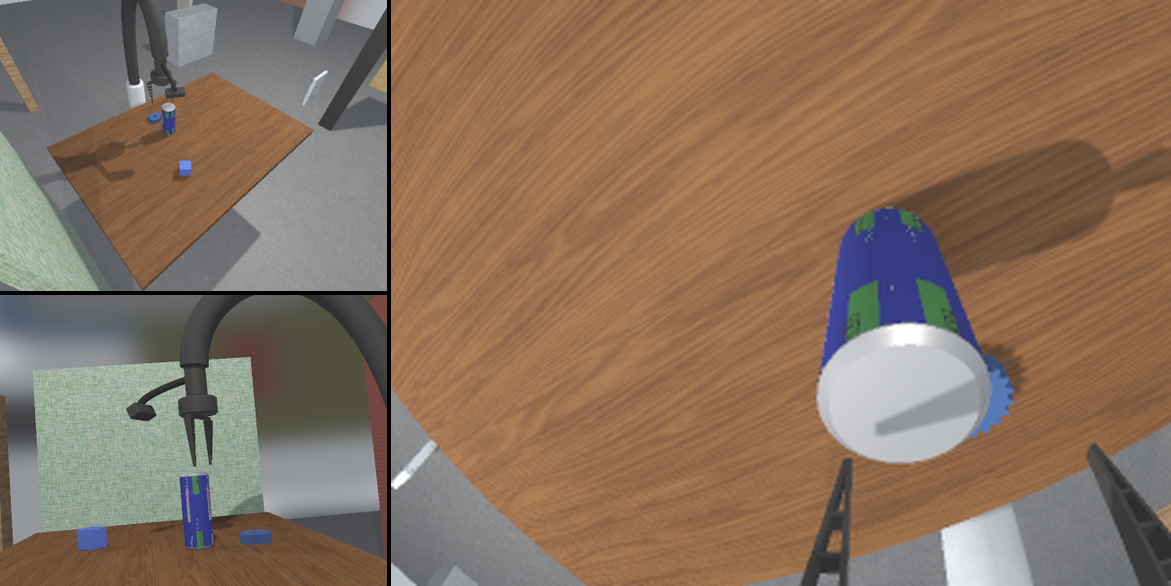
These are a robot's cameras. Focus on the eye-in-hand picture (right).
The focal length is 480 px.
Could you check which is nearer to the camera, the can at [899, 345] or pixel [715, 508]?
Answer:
The can at [899, 345].
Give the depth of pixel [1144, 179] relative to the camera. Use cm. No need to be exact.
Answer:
21 cm.
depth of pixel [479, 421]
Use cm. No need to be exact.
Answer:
38 cm.
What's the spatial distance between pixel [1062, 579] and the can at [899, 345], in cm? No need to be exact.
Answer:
181 cm.
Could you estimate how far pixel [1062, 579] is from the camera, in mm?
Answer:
1278 mm.
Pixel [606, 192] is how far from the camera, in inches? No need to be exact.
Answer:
10 in.
